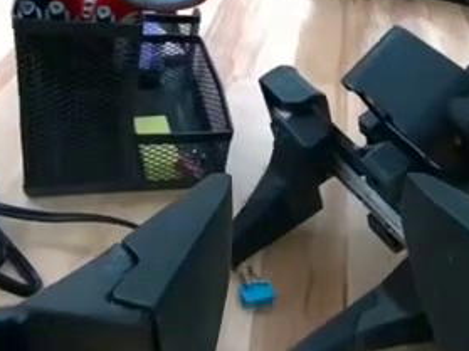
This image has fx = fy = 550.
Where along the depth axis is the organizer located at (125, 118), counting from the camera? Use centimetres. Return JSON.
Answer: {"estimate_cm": 26.2}
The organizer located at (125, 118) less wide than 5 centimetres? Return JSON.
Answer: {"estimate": false}
